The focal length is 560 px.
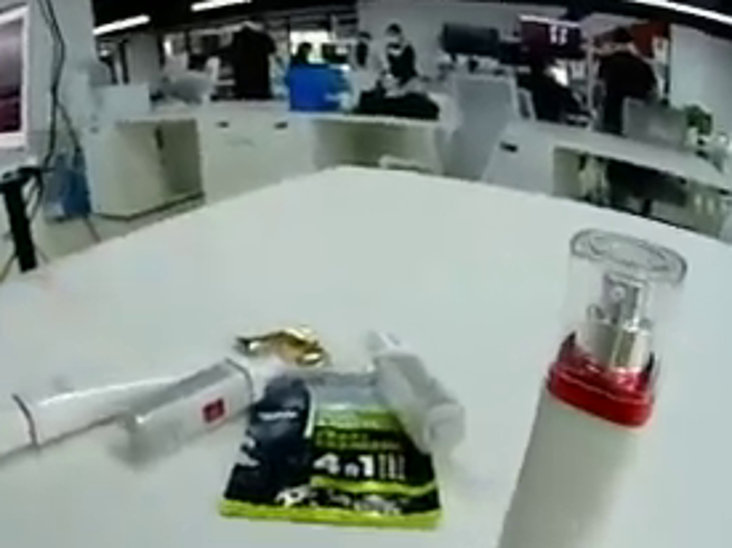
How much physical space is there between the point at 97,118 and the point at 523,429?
3.745m

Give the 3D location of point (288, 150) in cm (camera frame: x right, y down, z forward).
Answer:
(-36.0, -62.4, 278.2)

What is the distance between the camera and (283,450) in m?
0.317

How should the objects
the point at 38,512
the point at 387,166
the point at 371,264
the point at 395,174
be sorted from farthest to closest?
1. the point at 387,166
2. the point at 395,174
3. the point at 371,264
4. the point at 38,512

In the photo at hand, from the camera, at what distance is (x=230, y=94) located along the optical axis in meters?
4.825

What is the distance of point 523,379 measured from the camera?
42.3 centimetres

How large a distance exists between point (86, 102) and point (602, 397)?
3941 millimetres

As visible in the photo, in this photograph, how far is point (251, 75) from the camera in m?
4.719

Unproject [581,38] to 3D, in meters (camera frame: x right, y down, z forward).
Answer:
(2.085, -2.171, 4.605)

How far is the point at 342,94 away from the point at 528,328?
2512 mm

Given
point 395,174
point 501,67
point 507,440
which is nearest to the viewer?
point 507,440

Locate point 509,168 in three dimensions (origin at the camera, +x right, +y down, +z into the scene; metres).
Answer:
(0.611, -0.444, 2.283)

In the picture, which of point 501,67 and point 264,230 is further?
point 501,67

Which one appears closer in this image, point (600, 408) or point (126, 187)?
point (600, 408)

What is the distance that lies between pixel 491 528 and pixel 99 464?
231 millimetres

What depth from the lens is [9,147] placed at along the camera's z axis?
0.658 meters

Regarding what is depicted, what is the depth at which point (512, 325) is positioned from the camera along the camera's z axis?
514 millimetres

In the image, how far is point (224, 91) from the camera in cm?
488.2

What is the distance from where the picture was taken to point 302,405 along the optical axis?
1.186 ft

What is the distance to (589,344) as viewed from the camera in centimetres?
17.1

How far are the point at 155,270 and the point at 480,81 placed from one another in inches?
127.35

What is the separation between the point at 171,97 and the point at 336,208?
164.69 inches
